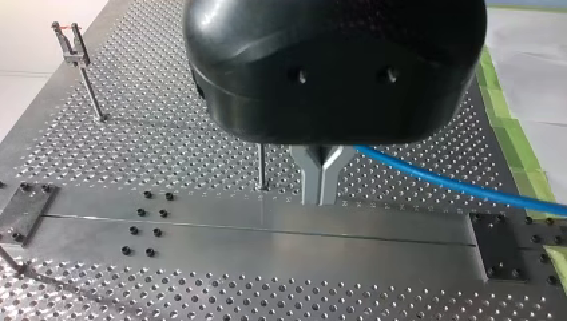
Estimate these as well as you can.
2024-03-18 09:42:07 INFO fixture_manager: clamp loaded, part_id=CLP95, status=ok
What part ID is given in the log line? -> The part ID is CLP95.
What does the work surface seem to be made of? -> It seems to be made of metal.
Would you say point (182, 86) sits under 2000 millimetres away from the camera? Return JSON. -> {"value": true}
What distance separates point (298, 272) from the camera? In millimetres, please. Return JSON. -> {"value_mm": 501}
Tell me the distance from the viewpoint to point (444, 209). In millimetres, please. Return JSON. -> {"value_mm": 574}
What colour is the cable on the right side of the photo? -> The cable is blue.
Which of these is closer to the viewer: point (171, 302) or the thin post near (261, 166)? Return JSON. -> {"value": "point (171, 302)"}
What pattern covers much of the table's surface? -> Much of it is covered with rows of small round holes.
